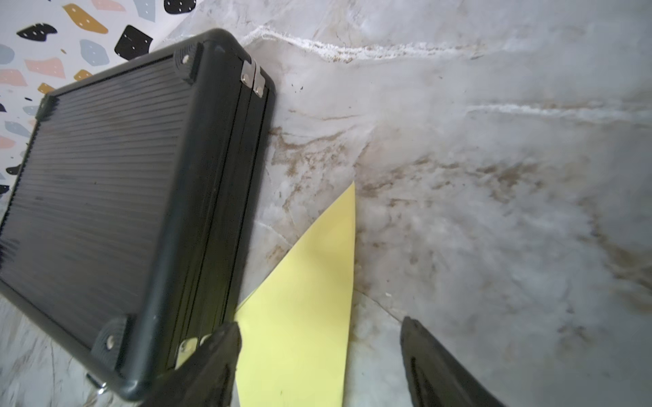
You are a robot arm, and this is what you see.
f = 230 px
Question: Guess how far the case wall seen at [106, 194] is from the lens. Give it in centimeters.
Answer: About 16.0 centimeters.

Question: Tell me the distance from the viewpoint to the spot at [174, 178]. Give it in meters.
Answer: About 0.128 meters.

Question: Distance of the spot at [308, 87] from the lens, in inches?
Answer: Roughly 7.1 inches from the viewpoint.

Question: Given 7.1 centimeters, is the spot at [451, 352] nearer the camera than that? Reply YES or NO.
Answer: NO

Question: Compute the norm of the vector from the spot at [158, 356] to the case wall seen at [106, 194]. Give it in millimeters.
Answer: Estimated: 112 millimeters.

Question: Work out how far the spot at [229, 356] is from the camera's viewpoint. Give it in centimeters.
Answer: About 8.3 centimeters from the camera.

